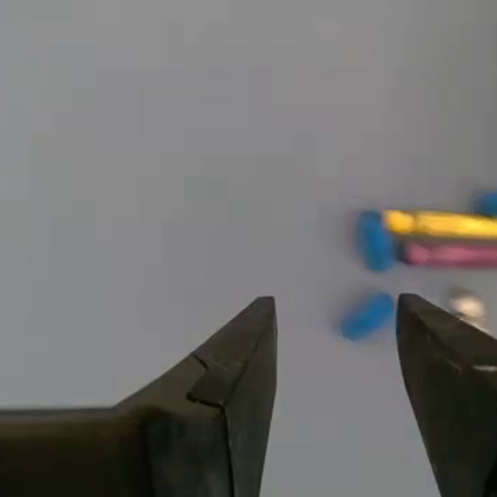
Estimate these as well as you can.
Q: Is the yellow crayon located at (452, 225) less or more of a hazard to an arm working on the right side of the view than to one on the left?
A: More
Q: To centre the purple crayon located at (421, 254) in the photo, should the purple crayon located at (421, 254) be slid left or right, as seen from the camera?
A: Left
